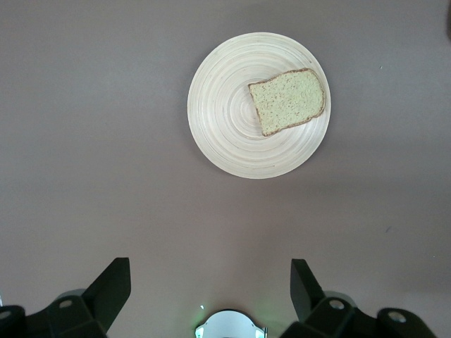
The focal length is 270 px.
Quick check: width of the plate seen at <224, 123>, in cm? It's about 29.5 cm across.
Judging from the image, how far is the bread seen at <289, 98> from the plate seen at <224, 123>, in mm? 149 mm
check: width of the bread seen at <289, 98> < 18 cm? yes
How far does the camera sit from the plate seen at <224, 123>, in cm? Depth: 61.1 cm.
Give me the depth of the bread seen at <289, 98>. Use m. Somewhere near 0.566 m.
